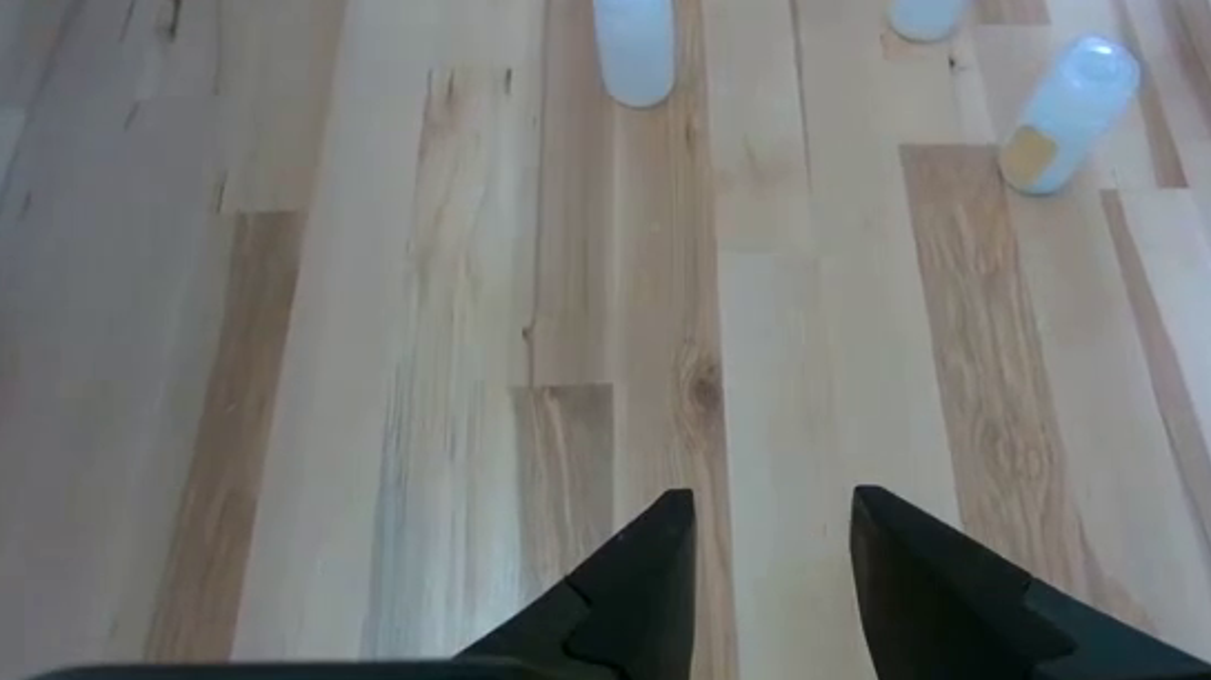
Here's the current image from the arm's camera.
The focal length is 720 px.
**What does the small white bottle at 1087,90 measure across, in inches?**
Approx. 1.2 in.

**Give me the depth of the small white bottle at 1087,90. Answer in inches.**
Approx. 10.9 in.

